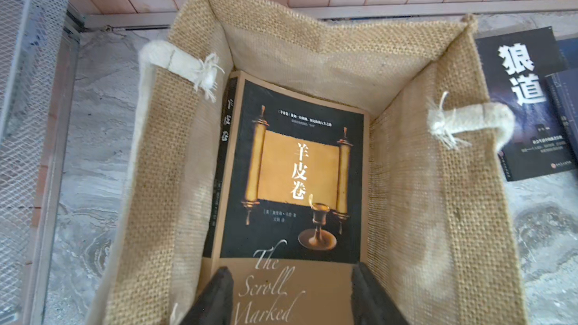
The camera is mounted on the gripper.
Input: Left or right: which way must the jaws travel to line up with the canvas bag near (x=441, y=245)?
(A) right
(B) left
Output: A
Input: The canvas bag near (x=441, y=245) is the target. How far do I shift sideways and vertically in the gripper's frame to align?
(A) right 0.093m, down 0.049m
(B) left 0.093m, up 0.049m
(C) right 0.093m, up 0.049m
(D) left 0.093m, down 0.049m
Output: A
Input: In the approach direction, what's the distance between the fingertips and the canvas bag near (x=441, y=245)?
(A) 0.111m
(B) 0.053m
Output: B
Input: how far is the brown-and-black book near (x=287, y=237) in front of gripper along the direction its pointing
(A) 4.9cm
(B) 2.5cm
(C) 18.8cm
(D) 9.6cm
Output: D
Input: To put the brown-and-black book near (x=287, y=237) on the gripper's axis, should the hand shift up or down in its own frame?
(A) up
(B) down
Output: B
